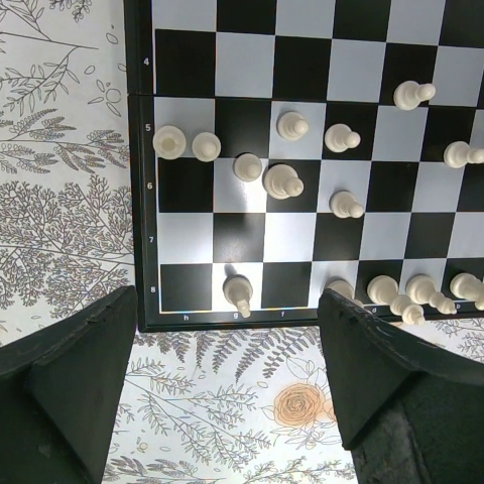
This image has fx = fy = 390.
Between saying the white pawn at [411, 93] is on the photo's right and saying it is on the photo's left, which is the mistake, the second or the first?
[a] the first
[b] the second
[b]
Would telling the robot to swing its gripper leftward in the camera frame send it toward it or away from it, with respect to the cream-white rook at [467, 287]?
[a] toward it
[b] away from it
[b]
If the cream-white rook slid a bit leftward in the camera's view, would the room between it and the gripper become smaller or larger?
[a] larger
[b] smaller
[b]
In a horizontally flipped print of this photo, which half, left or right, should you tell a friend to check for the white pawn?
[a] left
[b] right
[a]
